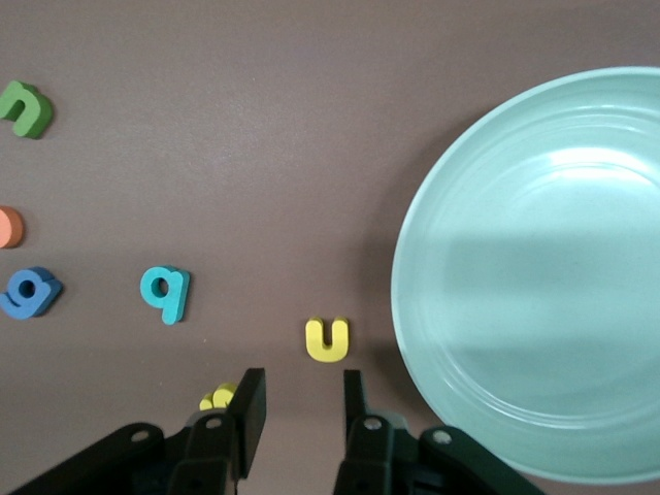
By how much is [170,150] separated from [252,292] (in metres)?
0.092

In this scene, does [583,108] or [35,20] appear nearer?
[583,108]

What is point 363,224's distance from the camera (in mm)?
218

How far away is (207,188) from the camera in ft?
0.733

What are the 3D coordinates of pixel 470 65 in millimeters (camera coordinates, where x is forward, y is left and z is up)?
(202, -70, 94)

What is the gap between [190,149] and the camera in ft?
0.727

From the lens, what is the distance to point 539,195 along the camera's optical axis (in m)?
0.202

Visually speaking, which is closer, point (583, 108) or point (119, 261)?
point (583, 108)

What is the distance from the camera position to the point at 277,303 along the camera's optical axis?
0.750 feet

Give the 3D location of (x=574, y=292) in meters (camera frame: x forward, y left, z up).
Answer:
(0.207, -0.127, -0.023)

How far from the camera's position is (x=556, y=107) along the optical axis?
187 mm

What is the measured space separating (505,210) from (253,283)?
0.142 meters

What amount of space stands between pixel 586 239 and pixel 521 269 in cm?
3.5

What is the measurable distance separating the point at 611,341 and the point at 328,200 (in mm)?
168

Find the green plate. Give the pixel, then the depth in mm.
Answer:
(536, 268), 207 mm

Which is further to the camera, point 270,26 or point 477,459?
point 270,26

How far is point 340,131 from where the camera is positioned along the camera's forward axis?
21.3 cm

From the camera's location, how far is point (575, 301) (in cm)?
20.8
